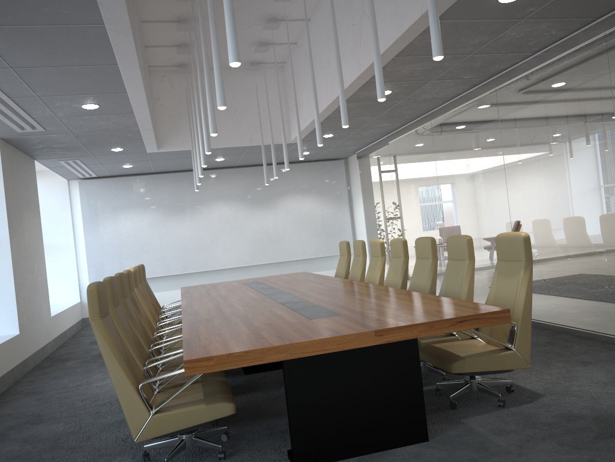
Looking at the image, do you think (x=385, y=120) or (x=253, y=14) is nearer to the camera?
(x=253, y=14)

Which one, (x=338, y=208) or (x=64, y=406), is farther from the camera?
(x=338, y=208)

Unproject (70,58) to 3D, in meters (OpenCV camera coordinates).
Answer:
(-2.27, -1.65, 5.09)

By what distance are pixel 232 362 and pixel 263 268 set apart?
1041cm

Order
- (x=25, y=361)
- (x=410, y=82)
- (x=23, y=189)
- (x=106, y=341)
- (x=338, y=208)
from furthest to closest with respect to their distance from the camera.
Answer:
(x=338, y=208) > (x=23, y=189) > (x=25, y=361) > (x=410, y=82) > (x=106, y=341)

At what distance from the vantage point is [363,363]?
3.76 m

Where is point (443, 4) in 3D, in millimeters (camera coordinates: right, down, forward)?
(1215, -2020, 4757)

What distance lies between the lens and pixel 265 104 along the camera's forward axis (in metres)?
10.6

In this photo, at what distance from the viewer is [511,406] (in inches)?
172

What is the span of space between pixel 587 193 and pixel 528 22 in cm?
203

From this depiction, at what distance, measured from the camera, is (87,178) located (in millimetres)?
12749

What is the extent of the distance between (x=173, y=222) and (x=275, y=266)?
9.19 feet

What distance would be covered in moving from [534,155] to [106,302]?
5.52m

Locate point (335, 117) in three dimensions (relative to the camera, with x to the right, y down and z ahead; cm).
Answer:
(47, -192, 902)

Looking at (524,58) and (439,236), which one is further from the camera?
(439,236)

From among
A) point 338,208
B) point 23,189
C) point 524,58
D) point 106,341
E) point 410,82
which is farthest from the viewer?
point 338,208

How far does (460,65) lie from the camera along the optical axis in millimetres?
6778

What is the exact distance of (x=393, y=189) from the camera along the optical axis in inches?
449

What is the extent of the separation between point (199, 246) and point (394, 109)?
6406 mm

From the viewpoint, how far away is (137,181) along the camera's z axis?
12887 mm

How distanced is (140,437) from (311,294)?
280 cm

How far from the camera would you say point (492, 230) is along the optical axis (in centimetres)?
798

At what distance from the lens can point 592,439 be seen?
142 inches
